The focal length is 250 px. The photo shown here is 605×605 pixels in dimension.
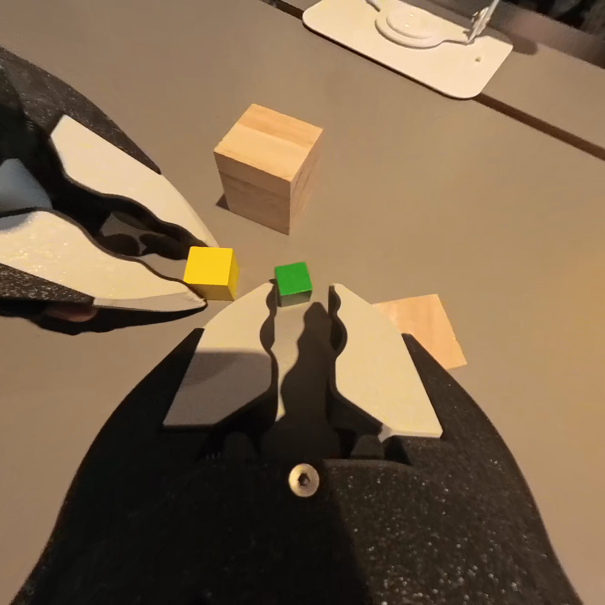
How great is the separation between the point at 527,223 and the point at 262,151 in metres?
0.223

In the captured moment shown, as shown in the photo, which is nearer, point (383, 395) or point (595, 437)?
point (383, 395)

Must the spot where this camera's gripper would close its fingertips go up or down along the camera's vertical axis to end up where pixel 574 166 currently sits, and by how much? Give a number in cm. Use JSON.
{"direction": "up", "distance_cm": 11.9}

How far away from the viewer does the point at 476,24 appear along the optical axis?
0.940 ft

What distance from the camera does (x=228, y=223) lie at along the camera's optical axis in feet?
0.627

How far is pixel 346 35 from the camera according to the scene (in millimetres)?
292

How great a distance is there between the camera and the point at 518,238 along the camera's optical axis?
20.6cm

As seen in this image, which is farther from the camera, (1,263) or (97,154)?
(97,154)

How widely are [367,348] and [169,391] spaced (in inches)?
2.38

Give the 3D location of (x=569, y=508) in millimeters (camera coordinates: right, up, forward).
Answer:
(146, -112, 138)

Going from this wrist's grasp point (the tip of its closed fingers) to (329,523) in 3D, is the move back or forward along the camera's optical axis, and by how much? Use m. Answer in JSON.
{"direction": "back", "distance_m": 0.100}

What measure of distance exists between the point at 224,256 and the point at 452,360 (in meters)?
0.135

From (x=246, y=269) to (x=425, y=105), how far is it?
0.258 meters

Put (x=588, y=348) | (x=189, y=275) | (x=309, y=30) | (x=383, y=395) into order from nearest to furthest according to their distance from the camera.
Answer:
1. (x=383, y=395)
2. (x=189, y=275)
3. (x=588, y=348)
4. (x=309, y=30)

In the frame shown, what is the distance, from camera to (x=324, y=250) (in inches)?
7.43

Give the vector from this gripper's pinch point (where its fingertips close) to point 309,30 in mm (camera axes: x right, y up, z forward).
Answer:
(9, 307, 154)

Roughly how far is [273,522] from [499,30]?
0.554 meters

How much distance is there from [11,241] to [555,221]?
35.0cm

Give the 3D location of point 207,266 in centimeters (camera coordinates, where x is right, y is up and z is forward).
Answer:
(-5.5, 2.1, 14.8)

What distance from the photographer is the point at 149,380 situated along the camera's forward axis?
7.2 cm

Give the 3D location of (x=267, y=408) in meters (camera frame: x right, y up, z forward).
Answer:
(-0.010, -0.031, 0.073)

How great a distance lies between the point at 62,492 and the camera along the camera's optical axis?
0.125 meters

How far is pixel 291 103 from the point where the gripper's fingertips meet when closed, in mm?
211

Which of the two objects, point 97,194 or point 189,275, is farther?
point 189,275

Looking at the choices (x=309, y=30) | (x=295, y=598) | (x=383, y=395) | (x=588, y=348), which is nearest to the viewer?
(x=295, y=598)

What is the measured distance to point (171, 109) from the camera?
231mm

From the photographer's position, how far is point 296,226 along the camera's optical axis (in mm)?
195
